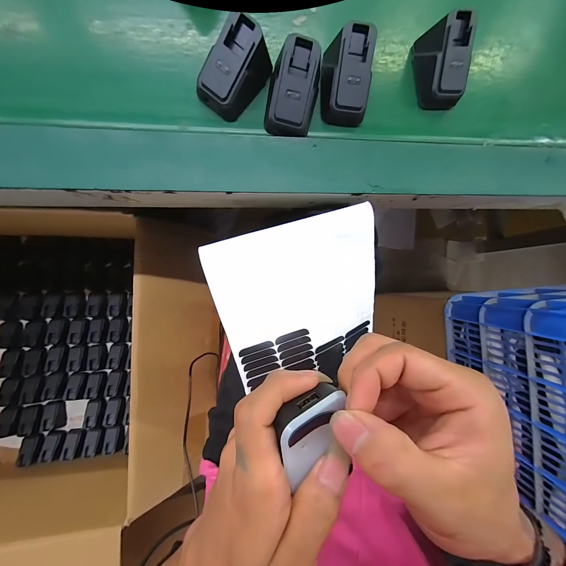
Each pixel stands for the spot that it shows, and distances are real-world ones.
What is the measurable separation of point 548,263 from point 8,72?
2441 millimetres

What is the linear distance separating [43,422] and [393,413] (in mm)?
847

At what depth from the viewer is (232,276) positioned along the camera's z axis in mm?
244

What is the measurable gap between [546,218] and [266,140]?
149.1 centimetres

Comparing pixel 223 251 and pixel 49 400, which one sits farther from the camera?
pixel 49 400

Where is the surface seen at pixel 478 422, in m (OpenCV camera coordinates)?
(0.090, 0.064, 0.116)

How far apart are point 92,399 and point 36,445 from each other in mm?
167

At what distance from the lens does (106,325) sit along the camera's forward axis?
0.655 meters

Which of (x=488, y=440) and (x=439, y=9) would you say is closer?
(x=488, y=440)

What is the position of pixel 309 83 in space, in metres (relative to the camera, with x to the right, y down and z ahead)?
(0.023, -0.169, 0.215)

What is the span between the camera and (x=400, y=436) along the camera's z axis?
112 mm

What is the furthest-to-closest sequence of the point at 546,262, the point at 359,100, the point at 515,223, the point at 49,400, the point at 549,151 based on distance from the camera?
1. the point at 515,223
2. the point at 546,262
3. the point at 49,400
4. the point at 549,151
5. the point at 359,100

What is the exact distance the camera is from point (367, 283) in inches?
10.75

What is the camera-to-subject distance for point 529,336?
43.6cm

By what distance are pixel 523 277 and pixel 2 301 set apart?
171.1 centimetres

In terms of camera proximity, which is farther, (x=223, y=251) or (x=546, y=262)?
(x=546, y=262)

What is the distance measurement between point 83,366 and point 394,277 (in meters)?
1.168

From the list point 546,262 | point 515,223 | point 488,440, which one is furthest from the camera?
point 515,223

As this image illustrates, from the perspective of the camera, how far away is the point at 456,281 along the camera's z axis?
105.3cm

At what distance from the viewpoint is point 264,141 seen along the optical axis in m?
0.239

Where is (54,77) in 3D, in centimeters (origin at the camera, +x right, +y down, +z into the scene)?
(-116.0, -104.4, 128.6)

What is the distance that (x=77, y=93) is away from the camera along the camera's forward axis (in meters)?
1.406

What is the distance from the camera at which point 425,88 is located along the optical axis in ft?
0.816
